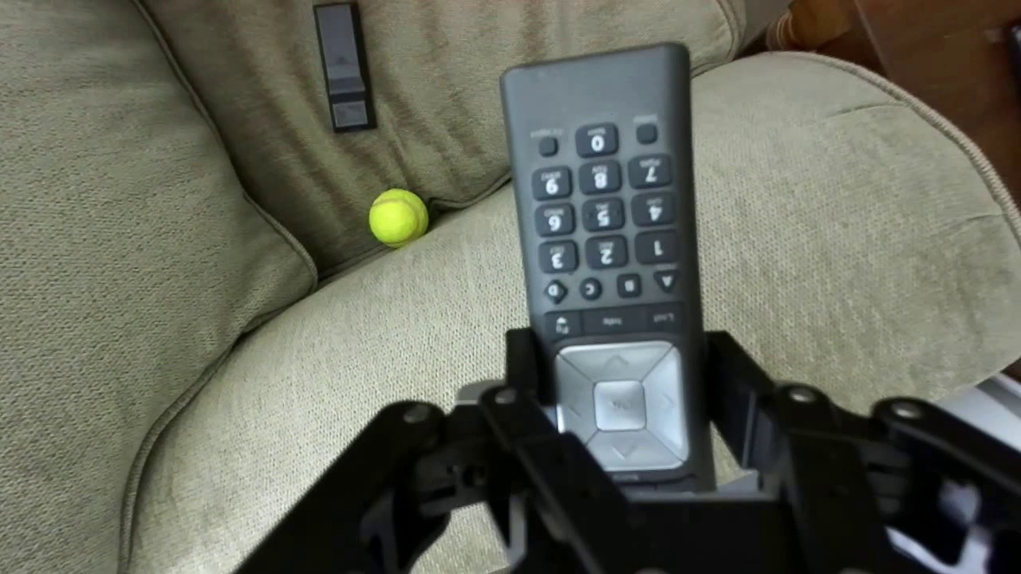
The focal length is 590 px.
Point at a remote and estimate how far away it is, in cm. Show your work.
Location: (602, 200)
Edge pixels: (526, 276), (697, 266)
Apparent size = √((697 − 526)² + (276 − 266)²) = 171 px
True size ≈ 4.3 cm
Depth = focal length × true size / apparent size = 590 × 4.3 / 171 = 14.8 cm
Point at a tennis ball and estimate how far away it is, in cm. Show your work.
Location: (398, 217)
Edge pixels: (370, 230), (424, 203)
Apparent size = √((424 − 370)² + (230 − 203)²) = 60 px
True size ≈ 6.5 cm
Depth = focal length × true size / apparent size = 590 × 6.5 / 60 = 63.9 cm
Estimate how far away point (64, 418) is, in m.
0.387
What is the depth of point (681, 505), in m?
0.095
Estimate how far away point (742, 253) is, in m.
0.386
